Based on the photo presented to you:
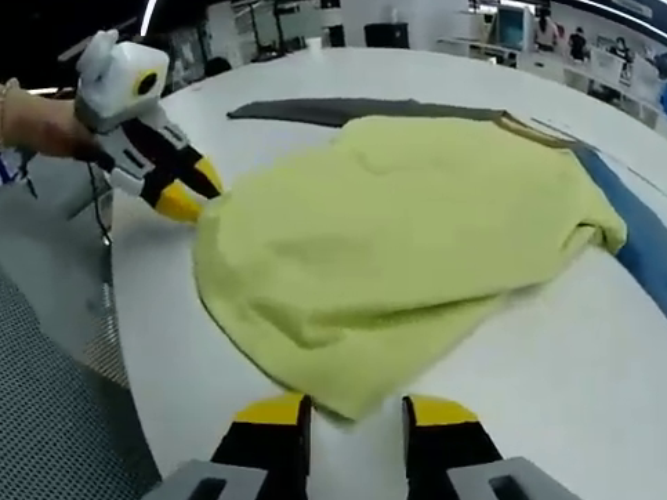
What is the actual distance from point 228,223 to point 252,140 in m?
0.22

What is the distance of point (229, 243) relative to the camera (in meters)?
0.19

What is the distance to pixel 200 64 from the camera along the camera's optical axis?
451.1 centimetres

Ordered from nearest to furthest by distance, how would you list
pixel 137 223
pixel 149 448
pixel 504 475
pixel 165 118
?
pixel 504 475
pixel 149 448
pixel 165 118
pixel 137 223

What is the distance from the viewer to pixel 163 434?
0.375ft

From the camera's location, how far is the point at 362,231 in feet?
0.64

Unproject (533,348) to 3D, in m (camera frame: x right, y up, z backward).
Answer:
(0.103, -0.050, -0.119)

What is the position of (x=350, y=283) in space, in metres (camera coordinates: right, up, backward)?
(0.009, -0.019, -0.165)

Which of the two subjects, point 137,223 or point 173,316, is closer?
point 173,316

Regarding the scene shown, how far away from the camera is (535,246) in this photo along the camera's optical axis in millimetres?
162

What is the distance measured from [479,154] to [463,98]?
0.780 ft

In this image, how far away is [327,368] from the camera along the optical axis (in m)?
0.13

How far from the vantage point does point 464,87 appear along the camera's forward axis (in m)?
0.48

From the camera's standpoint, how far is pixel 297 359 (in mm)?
135

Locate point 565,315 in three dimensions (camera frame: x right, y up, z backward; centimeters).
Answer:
(13.4, -3.6, -12.8)

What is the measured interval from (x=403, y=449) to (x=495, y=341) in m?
0.07

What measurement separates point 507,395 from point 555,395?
0.092 ft

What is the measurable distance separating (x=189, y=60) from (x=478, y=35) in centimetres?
519.1

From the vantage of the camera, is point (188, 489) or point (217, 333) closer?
point (188, 489)

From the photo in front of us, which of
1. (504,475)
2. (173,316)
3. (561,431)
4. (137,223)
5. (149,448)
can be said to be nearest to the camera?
(504,475)

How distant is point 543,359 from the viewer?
0.11m

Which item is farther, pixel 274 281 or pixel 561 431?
pixel 274 281

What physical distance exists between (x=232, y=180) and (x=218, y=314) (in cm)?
17.8
